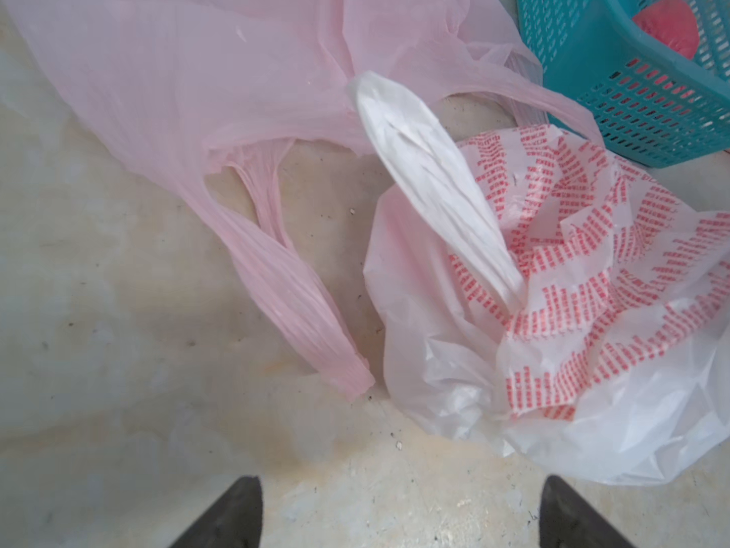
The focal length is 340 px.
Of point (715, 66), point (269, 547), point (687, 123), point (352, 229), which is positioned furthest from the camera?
point (715, 66)

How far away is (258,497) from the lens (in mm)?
90

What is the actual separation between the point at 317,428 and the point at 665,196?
206 millimetres

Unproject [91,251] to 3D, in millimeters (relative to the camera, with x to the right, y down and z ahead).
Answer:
(-130, -9, 172)

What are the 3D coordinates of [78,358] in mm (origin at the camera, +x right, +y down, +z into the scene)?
(-127, 36, 158)

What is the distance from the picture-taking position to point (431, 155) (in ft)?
0.355

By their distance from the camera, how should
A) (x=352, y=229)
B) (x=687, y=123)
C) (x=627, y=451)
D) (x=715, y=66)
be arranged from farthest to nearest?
(x=715, y=66), (x=687, y=123), (x=352, y=229), (x=627, y=451)

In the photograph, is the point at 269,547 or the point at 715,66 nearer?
the point at 269,547

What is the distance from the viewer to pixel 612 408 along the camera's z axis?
0.387ft

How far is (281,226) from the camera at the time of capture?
19.6 cm

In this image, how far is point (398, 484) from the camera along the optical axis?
0.184m

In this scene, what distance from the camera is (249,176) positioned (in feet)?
0.668

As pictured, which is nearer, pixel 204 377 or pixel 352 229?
pixel 204 377

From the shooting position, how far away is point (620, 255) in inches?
5.67

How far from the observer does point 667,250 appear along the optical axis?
0.143 m

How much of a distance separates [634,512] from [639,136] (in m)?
0.299

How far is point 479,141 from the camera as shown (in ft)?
0.552

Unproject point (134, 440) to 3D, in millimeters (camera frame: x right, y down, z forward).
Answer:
(-102, 70, 155)

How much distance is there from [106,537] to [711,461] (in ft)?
1.419

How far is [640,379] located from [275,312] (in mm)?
143

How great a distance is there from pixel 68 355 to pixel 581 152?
0.250 metres

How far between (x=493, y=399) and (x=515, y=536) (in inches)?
5.12

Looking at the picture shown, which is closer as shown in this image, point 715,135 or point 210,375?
point 210,375
